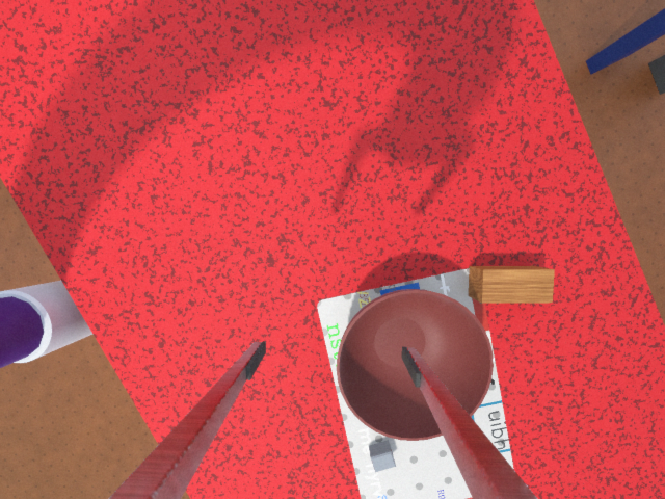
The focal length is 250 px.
**Question:** Verify: the spot at pixel (x=655, y=161) has smaller depth from the camera than the spot at pixel (x=646, y=323). (yes/no)
**Answer:** no

**Question:** From the camera, how far is the block located at (x=510, y=284) in centimeters? Leave out the unit.
**Answer:** 27.9

**Question:** How far away does the bowl located at (x=383, y=369) sit from the point where this was shot in centimeters? Leave out the unit.
**Answer:** 31.1

**Question:** Now determine: the spot at pixel (x=652, y=135) or the spot at pixel (x=18, y=303), which is farther from the camera?
**Answer:** spot at pixel (x=652, y=135)

**Question:** From the viewpoint of this shot, is the spot at pixel (x=5, y=383) under 62 cm away? (yes/no)
**Answer:** no

**Question:** Work out how far the spot at pixel (x=410, y=33) is from the camera's viewpoint. [centimeters] Leave out the unit.
**Answer:** 28.6

